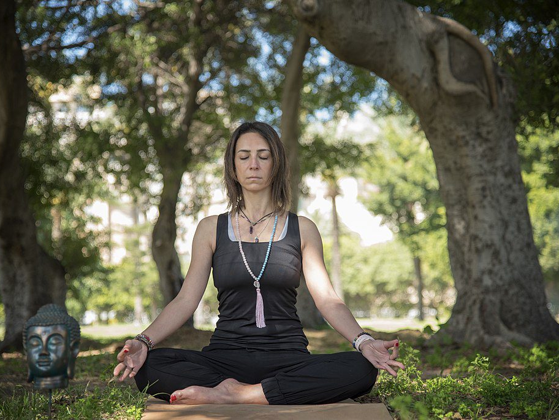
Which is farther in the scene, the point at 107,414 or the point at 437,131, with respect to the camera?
the point at 437,131

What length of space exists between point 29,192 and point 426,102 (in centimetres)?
998

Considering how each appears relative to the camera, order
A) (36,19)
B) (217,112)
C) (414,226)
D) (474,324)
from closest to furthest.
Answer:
(474,324), (36,19), (217,112), (414,226)

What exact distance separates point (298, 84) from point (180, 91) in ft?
20.3

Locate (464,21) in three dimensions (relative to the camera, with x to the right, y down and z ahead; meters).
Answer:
(3.21, -3.28, 10.85)

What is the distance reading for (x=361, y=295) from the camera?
5068cm

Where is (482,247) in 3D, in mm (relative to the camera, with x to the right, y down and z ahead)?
(2498, 458, 7707)

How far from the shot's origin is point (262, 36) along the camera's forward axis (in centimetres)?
1628

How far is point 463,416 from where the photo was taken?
336cm

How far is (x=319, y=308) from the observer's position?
413cm

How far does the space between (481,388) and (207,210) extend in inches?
855

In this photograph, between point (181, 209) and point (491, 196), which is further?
point (181, 209)

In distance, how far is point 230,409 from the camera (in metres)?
3.40

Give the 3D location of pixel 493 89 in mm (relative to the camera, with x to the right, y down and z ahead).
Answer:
(2648, -1486, 7749)

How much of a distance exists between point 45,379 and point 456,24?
21.5ft

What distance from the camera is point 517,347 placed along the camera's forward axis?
6.73m

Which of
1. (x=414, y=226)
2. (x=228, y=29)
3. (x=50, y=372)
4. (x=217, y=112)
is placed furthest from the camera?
(x=414, y=226)

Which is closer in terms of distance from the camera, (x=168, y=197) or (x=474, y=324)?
(x=474, y=324)

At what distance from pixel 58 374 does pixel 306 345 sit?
167cm

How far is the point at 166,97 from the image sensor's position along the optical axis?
1756 centimetres

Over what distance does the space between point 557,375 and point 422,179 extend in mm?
29826

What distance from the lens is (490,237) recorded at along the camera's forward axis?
7.68 metres

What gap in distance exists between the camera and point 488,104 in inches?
305
